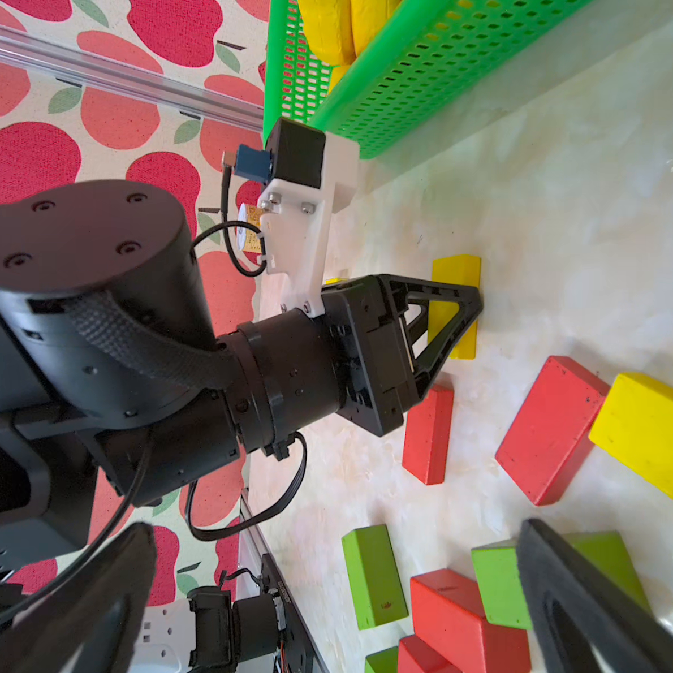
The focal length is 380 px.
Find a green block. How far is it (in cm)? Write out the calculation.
Pixel: (368, 547)
Edges: (349, 581), (398, 572)
Size in pixels = √((398 - 349)² + (581 - 572)²) = 50 px
True size ≈ 3.8 cm
Depth = focal length · true size / size in pixels = 380 · 3.8 / 50 = 28.9 cm
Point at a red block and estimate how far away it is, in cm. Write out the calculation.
Pixel: (545, 446)
Edges: (522, 490), (587, 370)
Size in pixels = √((587 - 522)² + (490 - 370)²) = 136 px
True size ≈ 6.3 cm
Depth = focal length · true size / size in pixels = 380 · 6.3 / 136 = 17.6 cm
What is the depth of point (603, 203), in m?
0.173
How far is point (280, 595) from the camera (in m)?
0.523
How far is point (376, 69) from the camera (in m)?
0.182
